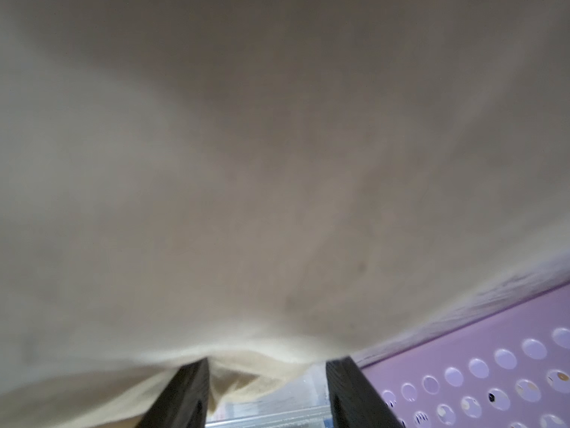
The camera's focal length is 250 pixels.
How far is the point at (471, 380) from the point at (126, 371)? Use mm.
188

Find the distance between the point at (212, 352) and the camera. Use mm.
87

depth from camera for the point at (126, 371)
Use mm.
79

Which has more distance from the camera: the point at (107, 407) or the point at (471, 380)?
point at (471, 380)

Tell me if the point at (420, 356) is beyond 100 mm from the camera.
yes

